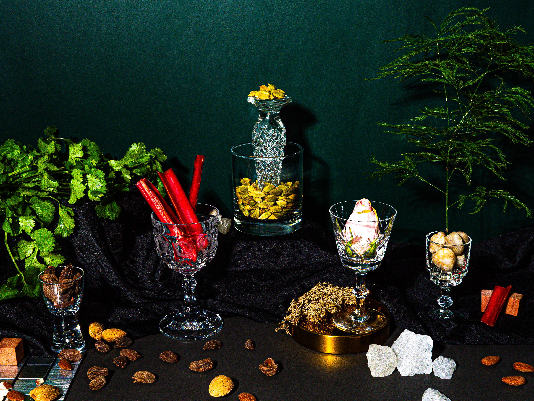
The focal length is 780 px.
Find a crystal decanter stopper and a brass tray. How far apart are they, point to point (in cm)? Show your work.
Crystal decanter stopper: pixel (268, 139), depth: about 112.1 cm
Brass tray: pixel (342, 338), depth: about 86.8 cm
Difference across the image: about 25.6 cm
Depth difference = 112.1 - 86.8 = 25.3 cm
Straight-line distance = sqrt(difference across the image^2 + depth difference^2) = sqrt(25.6^2 + 25.3^2) = 36.0 cm
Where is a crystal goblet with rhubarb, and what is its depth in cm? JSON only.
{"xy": [185, 249], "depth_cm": 90.9}
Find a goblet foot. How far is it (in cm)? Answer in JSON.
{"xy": [191, 326], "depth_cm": 92.9}
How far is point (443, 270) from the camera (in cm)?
93.0
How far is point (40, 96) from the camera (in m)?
1.179
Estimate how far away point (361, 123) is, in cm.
121.9
